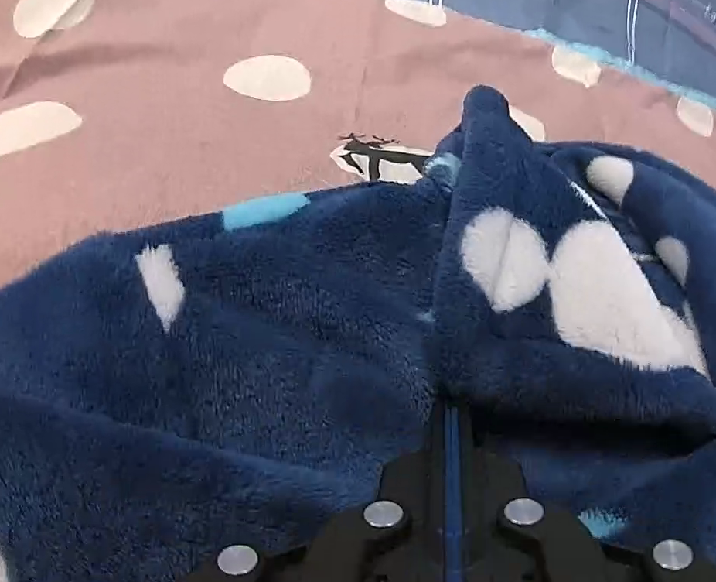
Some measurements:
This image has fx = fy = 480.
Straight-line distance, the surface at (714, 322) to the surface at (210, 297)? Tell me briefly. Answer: Straight line: 0.172 m.
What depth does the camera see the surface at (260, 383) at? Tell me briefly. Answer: I'd say 0.104 m.
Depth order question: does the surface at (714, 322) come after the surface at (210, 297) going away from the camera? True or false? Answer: true
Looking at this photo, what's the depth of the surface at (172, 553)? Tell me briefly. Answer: Maybe 0.075 m.
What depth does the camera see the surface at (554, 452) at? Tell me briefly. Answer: Maybe 0.104 m.
